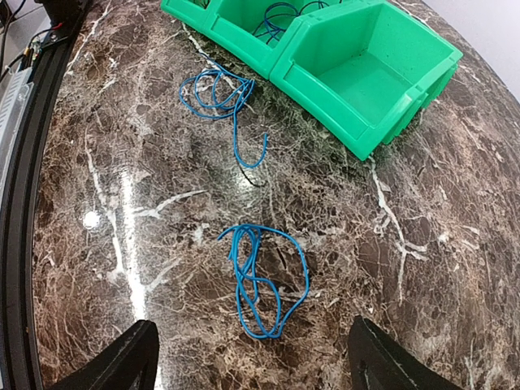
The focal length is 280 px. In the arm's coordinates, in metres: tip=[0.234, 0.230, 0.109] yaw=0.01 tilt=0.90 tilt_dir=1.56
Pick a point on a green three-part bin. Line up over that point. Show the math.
Green three-part bin: at (360, 64)
Where the gripper would land: (250, 330)
Error right in the image ~ 0.137 m
Error up in the image ~ 0.285 m
Image right, in the arm's axes = (cos(yaw), sin(yaw)) = (cos(0.01), sin(0.01)) = (1.000, 0.010)
Image up, in the arm's axes = (-sin(yaw), cos(yaw)) = (-0.010, 1.000)
Move = error right * image right + error up * image up = 0.137 * (1.000, 0.010) + 0.285 * (-0.010, 1.000) = (0.134, 0.286) m
New position = tip + move = (0.234, 0.230) + (0.134, 0.286) = (0.368, 0.516) m
Distance to move = sqrt(0.134**2 + 0.286**2) = 0.316 m
Lined up before the move (within 0.02 m)? 0.316 >= 0.02, so no
